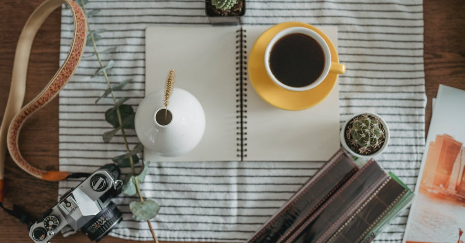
Is the white cactus pot @ [355, 152] farther from the camera than the white vase @ [169, 128], or is it the other way around?

The white cactus pot

From where the camera stands, is the vintage film camera @ [84, 208] or the spot at [456, 18] closer?

The vintage film camera @ [84, 208]

Guess how far the open notebook @ [236, 98] is from the lens.

0.703 m

how far away is the yellow saucer @ [277, 90] from the camera in this shot

0.671 m

Camera-to-yellow coffee cup @ [300, 73] range?

0.647 m

the depth at the spot at [269, 143]?

0.700 m

